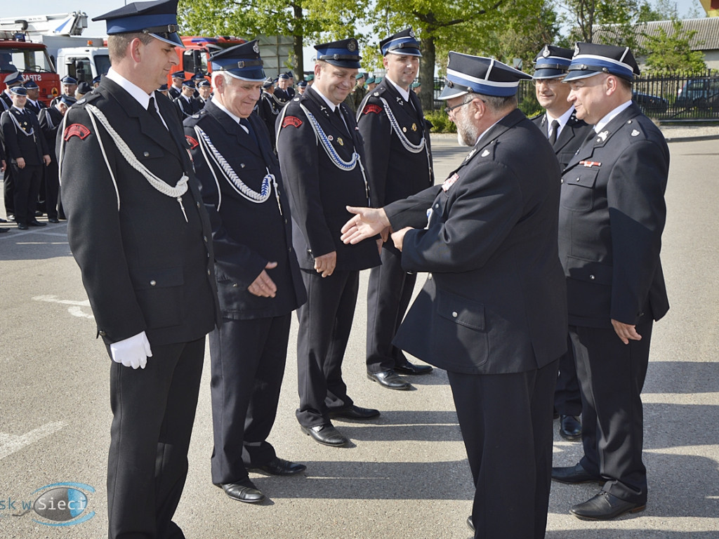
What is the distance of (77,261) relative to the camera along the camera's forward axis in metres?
2.63

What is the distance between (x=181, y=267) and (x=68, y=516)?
143 cm

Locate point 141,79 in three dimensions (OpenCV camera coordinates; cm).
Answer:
(-80, -69, 270)

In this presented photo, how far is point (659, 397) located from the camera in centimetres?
466

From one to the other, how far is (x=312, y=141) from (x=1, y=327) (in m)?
3.59

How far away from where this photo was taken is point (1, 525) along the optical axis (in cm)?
323

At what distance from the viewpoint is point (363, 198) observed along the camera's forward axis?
14.3 ft

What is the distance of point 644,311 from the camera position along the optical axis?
11.1 ft

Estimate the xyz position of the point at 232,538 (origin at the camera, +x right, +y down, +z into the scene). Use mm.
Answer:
(-552, 1166, 3199)

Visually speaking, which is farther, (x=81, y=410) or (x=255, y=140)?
(x=81, y=410)

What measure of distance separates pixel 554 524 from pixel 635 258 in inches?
49.3

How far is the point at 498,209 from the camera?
2557mm

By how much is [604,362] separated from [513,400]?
3.03 feet

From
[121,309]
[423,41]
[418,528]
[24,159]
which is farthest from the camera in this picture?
[423,41]

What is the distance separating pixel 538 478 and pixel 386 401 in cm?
184

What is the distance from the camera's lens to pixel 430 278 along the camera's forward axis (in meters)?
2.95

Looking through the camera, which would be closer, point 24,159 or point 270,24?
point 24,159

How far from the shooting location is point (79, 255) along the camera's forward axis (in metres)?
2.53

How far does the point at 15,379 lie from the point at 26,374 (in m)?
0.10

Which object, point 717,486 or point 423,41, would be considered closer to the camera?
point 717,486

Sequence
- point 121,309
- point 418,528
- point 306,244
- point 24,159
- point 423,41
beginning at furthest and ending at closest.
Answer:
point 423,41 > point 24,159 > point 306,244 > point 418,528 > point 121,309

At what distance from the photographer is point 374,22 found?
26.9 m

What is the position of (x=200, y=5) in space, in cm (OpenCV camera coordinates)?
(-631, -1046, 2930)
